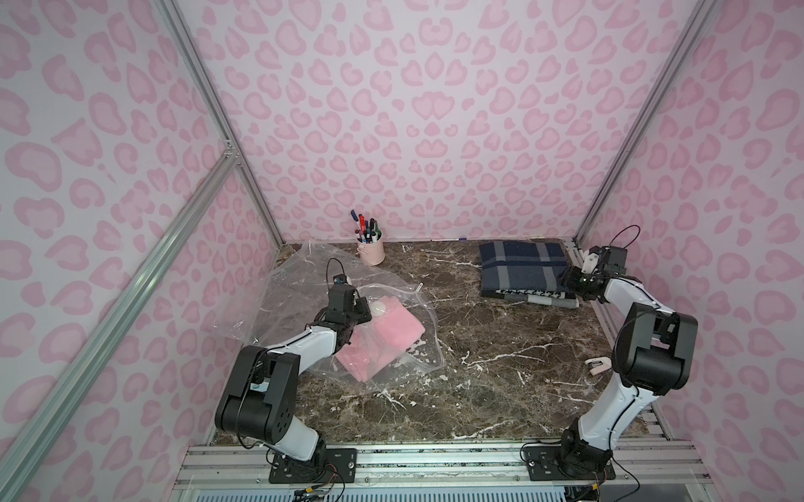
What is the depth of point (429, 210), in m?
1.174
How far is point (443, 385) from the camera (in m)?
0.875
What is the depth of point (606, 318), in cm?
103.4
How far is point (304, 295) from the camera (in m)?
1.075
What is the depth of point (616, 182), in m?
1.038
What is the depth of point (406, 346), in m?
0.933
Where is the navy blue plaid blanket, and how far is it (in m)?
(535, 265), 1.037 m
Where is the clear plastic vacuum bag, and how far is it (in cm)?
(399, 339), 95.7 cm
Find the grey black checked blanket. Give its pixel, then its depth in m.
(568, 303), 1.010 m
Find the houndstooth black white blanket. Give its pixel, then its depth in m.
(550, 294), 1.012 m
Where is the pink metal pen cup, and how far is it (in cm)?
(373, 254), 112.5 cm
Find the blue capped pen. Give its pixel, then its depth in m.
(352, 212), 1.088 m
